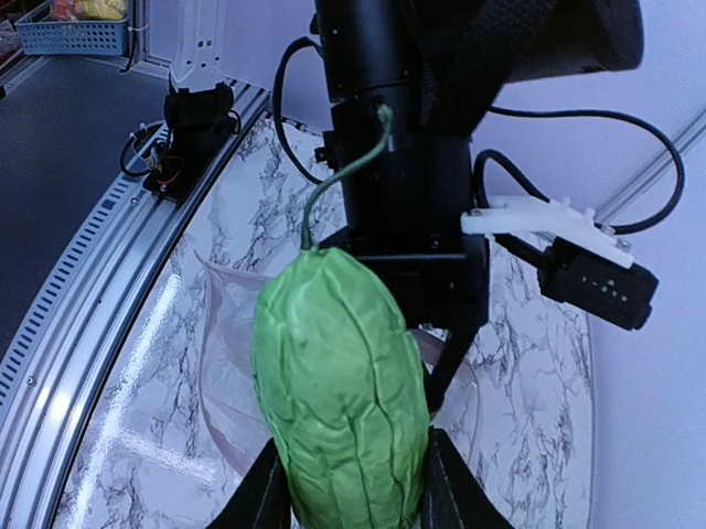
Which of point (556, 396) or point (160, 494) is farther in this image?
point (556, 396)

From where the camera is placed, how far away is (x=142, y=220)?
46.2 centimetres

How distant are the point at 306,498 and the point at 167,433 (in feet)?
1.162

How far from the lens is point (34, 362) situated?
0.327 metres

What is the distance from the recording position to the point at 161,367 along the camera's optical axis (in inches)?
14.97

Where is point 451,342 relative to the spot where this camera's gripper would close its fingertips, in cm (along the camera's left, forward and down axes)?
(-4.6, 6.6, -1.7)

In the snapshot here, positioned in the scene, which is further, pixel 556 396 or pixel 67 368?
pixel 556 396

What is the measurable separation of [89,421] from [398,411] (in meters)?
0.405

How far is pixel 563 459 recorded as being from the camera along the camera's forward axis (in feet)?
1.513

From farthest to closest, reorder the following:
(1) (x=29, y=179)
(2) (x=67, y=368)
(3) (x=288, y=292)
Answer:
(1) (x=29, y=179) → (2) (x=67, y=368) → (3) (x=288, y=292)

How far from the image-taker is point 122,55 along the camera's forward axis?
0.615m

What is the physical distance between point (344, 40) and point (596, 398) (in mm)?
690

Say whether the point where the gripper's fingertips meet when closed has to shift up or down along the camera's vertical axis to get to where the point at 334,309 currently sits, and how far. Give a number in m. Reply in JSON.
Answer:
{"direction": "up", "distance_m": 0.043}

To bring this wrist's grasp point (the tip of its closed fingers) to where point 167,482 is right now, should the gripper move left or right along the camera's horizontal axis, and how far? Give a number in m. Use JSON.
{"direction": "left", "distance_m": 0.184}

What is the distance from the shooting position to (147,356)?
38.1cm

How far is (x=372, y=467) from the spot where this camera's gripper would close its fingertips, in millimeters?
28

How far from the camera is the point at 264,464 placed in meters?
0.072

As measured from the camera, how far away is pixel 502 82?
95 millimetres

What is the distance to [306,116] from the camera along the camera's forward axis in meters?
0.714

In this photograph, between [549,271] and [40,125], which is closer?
[549,271]

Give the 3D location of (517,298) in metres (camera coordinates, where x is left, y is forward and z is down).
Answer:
(-0.293, 0.593, 0.061)

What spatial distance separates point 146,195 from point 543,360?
2.151 feet

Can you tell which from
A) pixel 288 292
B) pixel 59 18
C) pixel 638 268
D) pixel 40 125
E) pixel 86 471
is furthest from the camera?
pixel 59 18

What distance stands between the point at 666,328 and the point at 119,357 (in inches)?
30.83

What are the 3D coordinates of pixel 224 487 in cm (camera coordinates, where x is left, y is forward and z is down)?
(12.5, 33.6, 23.6)

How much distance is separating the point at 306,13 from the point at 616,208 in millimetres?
712

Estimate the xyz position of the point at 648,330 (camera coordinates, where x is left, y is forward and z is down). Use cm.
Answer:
(-51.7, 49.6, 11.6)
